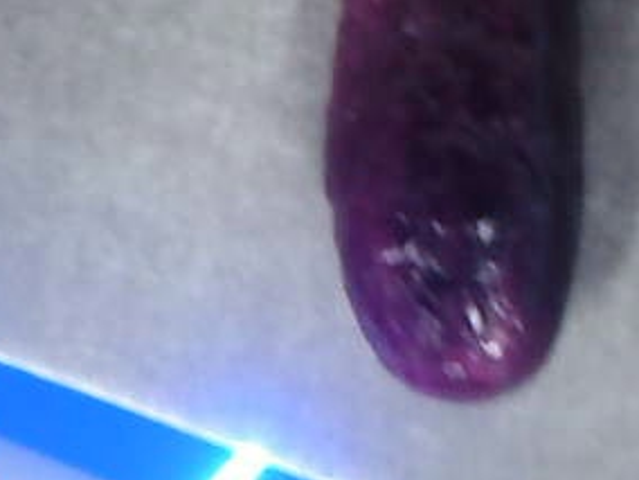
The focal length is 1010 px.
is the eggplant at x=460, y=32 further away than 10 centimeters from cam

yes

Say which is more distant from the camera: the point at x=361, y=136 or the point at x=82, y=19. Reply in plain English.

The point at x=82, y=19, it's more distant.

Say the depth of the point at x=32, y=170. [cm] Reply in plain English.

It's roughly 22.8 centimeters from the lens.

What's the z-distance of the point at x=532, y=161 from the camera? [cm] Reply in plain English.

Roughly 16.5 centimeters.

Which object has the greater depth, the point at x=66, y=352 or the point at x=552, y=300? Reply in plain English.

The point at x=66, y=352.

